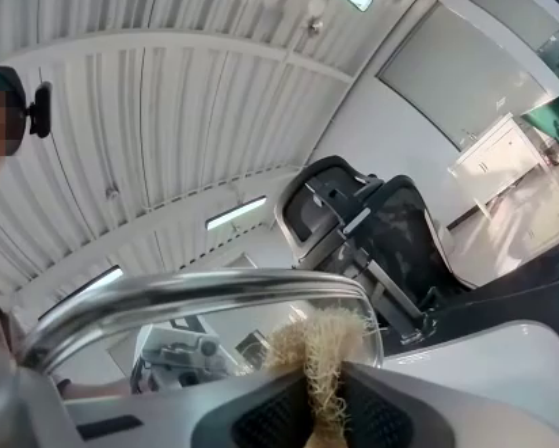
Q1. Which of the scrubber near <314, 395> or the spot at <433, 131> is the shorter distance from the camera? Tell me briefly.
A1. That would be the scrubber near <314, 395>.

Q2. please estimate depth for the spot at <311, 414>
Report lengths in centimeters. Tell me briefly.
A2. Approximately 7.8 cm.

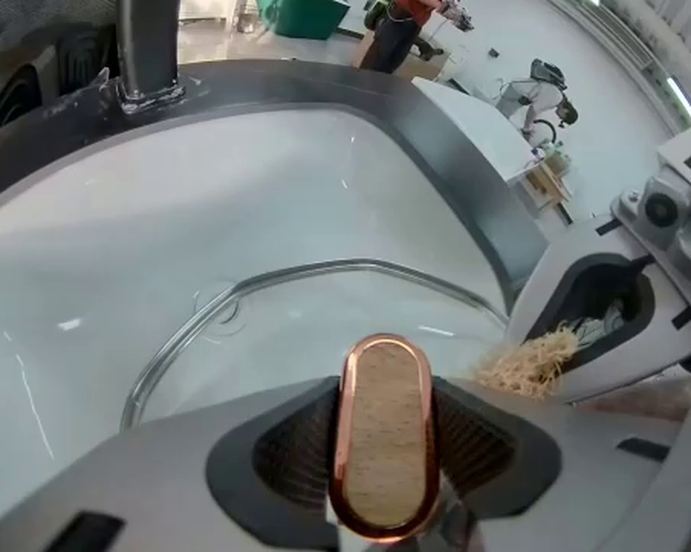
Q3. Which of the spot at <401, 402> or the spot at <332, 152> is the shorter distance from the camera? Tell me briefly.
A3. That would be the spot at <401, 402>.

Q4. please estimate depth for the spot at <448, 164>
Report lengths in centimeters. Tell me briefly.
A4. Approximately 25.0 cm.

